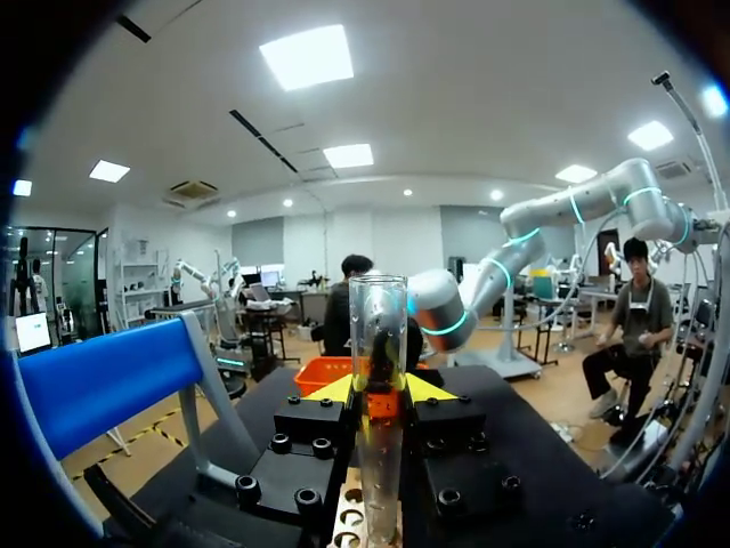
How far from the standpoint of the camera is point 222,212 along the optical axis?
4202 mm

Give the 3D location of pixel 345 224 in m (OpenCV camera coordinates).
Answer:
(-0.712, -1.375, 5.264)

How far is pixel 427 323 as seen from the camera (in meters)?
0.450

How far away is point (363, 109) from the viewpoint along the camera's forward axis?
1900mm

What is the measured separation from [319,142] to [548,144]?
2.906 meters

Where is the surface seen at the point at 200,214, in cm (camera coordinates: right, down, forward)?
(-367.5, -149.6, 389.4)

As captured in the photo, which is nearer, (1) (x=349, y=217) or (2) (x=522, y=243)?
(2) (x=522, y=243)

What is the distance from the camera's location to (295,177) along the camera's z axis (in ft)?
11.366

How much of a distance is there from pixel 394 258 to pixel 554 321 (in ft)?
11.730

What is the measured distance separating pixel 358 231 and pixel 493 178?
3.023 meters

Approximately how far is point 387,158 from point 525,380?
10.557 ft

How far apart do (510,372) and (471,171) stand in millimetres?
3123

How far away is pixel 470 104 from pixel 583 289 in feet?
9.484

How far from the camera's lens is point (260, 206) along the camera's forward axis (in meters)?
4.360

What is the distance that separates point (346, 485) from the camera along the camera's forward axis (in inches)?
7.53

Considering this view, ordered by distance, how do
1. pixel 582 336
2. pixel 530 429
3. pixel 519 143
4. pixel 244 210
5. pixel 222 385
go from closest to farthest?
1. pixel 222 385
2. pixel 530 429
3. pixel 519 143
4. pixel 582 336
5. pixel 244 210

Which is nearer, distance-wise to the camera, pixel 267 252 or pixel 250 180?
pixel 250 180

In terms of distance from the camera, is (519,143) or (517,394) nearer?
(517,394)

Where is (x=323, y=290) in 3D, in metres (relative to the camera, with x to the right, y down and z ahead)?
(-0.955, 0.082, 4.257)

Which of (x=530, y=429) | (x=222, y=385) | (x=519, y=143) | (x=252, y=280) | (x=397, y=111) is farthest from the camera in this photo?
(x=252, y=280)

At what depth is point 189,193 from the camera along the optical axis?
3.011 metres

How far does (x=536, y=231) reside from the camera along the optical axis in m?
0.513

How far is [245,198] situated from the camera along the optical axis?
3.693 meters
